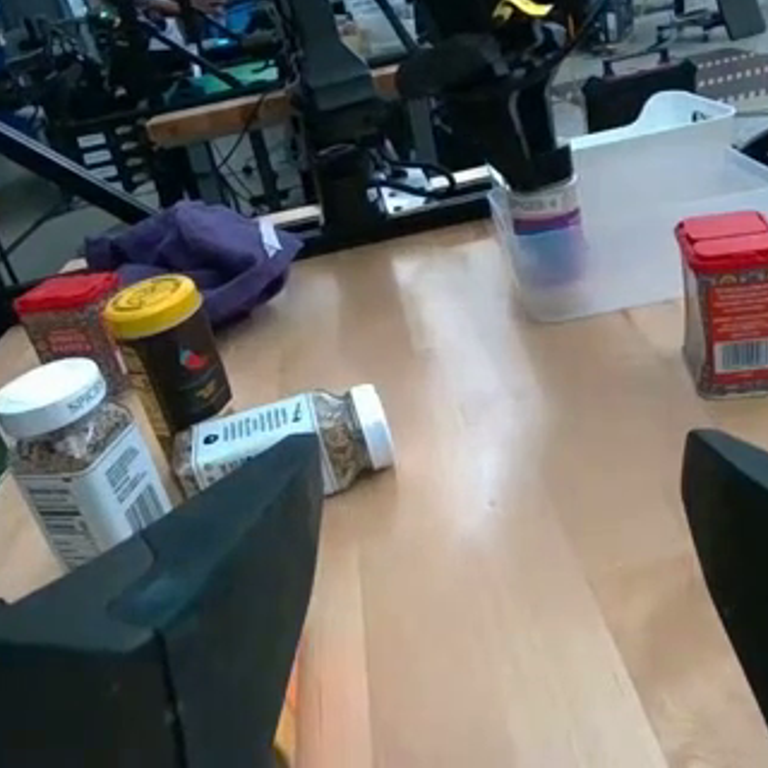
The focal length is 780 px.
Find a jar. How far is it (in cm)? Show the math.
Pixel: (80, 454)
Opposite edges: (19, 486), (136, 425)
Size in the image = √((136 - 19)² + (486 - 425)²) = 132 px
Real size ≈ 5.6 cm
Depth = focal length · real size / size in the image = 780 · 5.6 / 132 = 33.1 cm
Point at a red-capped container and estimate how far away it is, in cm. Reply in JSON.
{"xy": [735, 253], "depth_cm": 38.3}
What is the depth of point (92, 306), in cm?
53.9
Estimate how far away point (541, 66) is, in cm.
45.9
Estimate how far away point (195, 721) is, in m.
0.07
